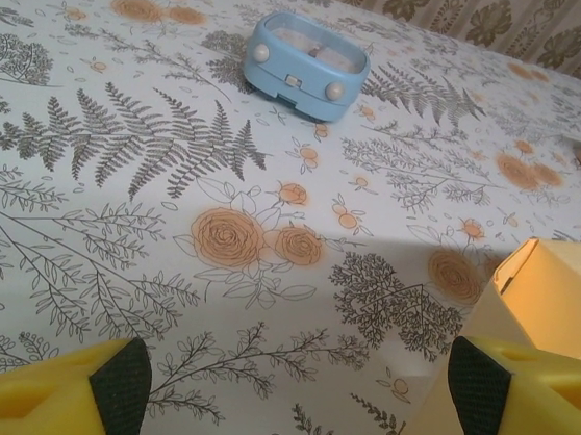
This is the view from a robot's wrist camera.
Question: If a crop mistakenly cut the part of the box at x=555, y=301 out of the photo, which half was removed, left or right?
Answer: right

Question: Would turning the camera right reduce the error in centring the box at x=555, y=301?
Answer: yes

